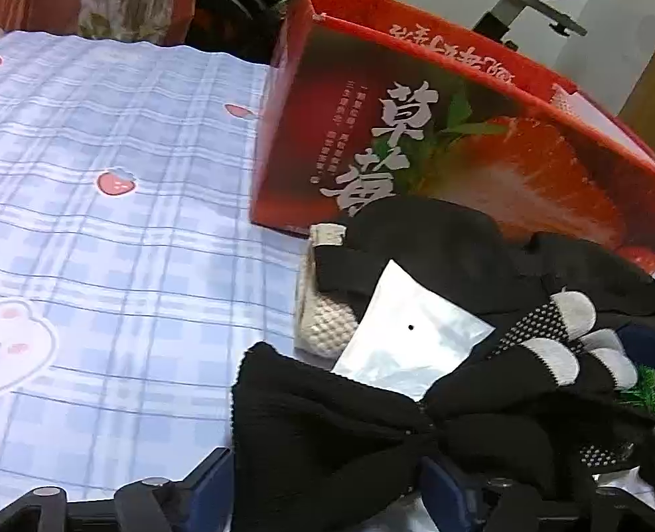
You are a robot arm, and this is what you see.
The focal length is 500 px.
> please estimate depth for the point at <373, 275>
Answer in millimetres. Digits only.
217
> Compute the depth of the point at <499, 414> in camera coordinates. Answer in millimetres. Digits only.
160
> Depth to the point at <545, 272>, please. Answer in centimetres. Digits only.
25.5
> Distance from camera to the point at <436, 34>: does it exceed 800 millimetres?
nope
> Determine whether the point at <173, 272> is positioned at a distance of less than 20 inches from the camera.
yep
